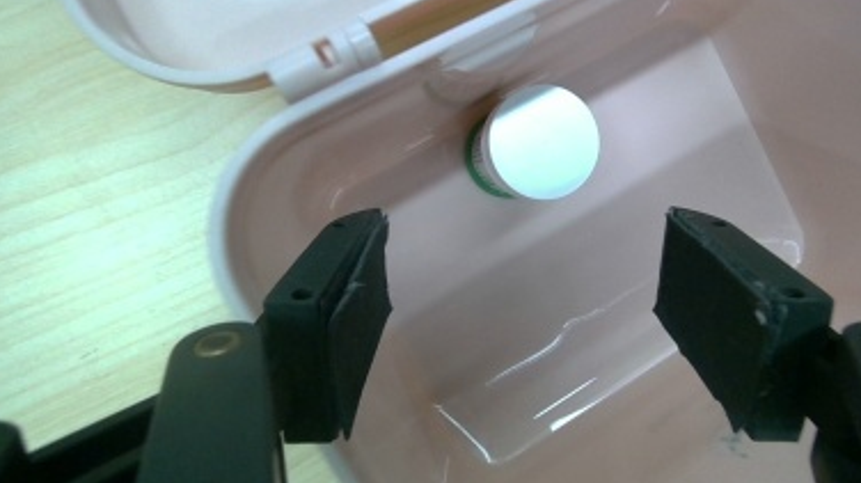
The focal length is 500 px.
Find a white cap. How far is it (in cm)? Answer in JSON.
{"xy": [543, 143], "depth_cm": 17.1}
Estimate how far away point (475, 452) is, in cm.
22.5
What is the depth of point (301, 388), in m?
0.072
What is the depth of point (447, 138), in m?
0.220
